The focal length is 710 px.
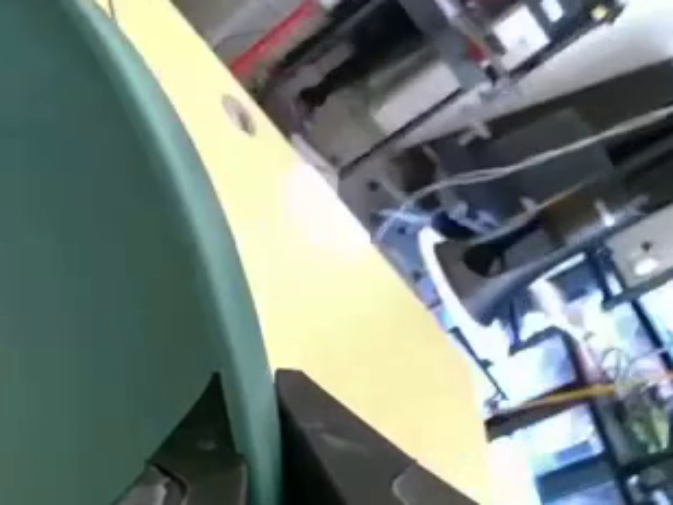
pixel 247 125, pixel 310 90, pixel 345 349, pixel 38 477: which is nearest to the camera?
pixel 38 477

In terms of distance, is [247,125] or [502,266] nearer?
[247,125]

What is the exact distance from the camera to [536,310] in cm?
216.4

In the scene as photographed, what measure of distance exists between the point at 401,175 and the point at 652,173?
2.344 m

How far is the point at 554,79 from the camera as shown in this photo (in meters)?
4.447

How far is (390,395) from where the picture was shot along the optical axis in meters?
0.962

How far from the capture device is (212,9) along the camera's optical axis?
3136mm

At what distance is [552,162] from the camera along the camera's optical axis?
12.518 ft

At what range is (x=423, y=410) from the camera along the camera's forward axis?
1035 millimetres

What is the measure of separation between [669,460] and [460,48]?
5.865 feet

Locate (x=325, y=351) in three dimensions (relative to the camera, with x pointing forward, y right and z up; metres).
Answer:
(0.853, -0.016, -0.118)

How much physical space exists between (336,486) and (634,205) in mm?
1813

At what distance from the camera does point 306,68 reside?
11.153 ft

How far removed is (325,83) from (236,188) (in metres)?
2.838

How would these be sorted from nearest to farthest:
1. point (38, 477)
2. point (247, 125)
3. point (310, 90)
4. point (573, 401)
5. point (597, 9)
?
point (38, 477) < point (247, 125) < point (573, 401) < point (597, 9) < point (310, 90)

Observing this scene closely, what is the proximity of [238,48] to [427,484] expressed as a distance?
10.664 ft

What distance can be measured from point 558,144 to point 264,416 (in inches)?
155.11

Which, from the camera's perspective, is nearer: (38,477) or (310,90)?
(38,477)

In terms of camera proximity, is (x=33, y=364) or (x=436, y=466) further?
(x=436, y=466)

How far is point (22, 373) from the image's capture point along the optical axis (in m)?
0.136

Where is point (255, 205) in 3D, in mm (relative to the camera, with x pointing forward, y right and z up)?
(915, -106, 60)

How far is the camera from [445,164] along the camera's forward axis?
158.20 inches

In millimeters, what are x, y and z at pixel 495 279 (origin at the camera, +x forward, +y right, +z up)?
(1867, 382, -70)
